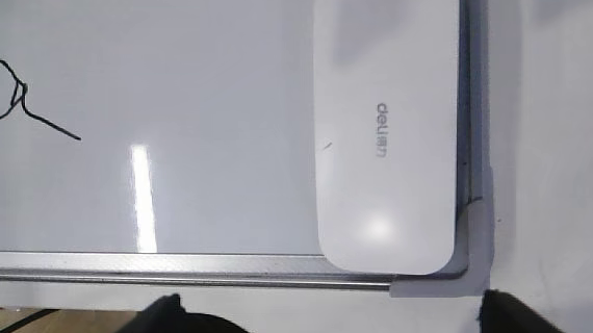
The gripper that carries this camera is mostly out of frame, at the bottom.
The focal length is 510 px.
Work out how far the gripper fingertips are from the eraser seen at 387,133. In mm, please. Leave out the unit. 115
